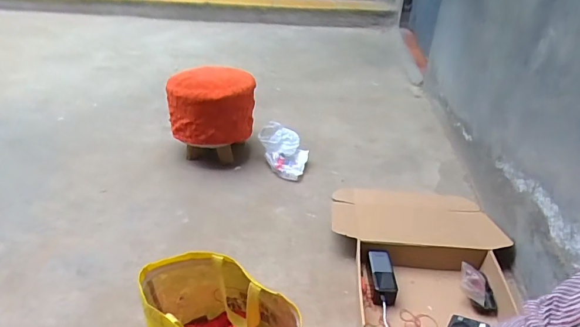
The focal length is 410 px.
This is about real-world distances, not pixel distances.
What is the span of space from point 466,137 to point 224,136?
780 mm

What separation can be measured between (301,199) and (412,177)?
406 mm

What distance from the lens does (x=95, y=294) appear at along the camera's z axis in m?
0.97

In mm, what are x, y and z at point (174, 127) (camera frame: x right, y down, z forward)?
(-399, -124, 1412)

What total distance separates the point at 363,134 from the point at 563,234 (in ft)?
2.95

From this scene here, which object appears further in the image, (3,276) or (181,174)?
(181,174)

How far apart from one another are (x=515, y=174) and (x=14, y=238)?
4.349 feet

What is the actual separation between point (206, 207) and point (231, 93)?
37.5 centimetres

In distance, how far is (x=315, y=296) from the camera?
98.7 centimetres

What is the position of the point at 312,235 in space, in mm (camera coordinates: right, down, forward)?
(62, 204, 1162)

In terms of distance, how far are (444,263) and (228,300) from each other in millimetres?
553

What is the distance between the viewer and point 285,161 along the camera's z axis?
55.00 inches

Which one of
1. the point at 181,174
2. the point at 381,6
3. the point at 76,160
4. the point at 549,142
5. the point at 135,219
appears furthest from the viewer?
the point at 381,6

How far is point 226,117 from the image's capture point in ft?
4.34

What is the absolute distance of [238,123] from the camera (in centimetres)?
138.2

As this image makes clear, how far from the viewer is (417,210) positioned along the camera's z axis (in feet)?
3.85

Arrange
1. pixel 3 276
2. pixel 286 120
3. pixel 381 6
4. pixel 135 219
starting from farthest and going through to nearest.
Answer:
pixel 381 6 → pixel 286 120 → pixel 135 219 → pixel 3 276

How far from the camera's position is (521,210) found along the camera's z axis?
987 millimetres

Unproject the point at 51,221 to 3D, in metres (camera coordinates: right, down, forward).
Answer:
(-0.687, 0.166, 1.181)

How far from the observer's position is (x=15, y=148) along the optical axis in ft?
4.85

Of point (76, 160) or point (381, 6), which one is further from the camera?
point (381, 6)

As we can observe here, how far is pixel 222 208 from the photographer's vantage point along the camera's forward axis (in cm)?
120.3

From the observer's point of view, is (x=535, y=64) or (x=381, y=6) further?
(x=381, y=6)
